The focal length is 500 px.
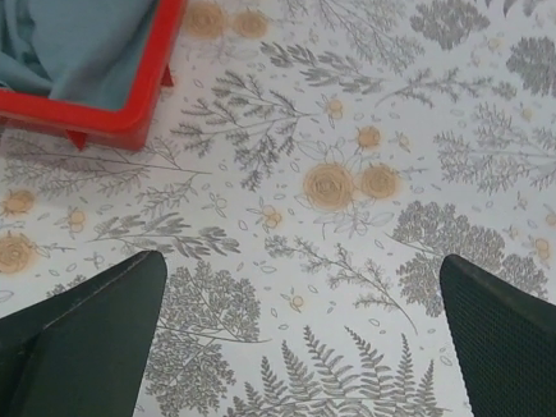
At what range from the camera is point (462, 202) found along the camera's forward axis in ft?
1.305

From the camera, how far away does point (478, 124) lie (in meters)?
0.419

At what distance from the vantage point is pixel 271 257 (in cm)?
37.7

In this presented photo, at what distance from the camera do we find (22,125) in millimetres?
392

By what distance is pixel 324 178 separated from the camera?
397mm

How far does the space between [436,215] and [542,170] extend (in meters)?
0.105

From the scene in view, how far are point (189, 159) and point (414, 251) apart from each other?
0.189 m

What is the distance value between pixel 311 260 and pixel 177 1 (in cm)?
20.6

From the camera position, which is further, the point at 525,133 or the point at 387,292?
the point at 525,133

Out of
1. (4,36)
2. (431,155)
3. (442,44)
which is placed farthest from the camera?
(442,44)

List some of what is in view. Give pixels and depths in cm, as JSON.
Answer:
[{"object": "red plastic basket", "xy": [148, 111], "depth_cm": 32.6}]

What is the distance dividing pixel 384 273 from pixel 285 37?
0.710ft

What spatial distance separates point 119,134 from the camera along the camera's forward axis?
0.320m

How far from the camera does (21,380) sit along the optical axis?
79 millimetres

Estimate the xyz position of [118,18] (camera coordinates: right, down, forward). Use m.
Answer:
(-0.116, -0.138, 0.369)

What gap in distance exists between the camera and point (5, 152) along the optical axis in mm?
390

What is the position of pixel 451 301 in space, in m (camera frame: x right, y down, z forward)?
(0.048, 0.026, 0.137)

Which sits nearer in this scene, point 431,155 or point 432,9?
point 431,155
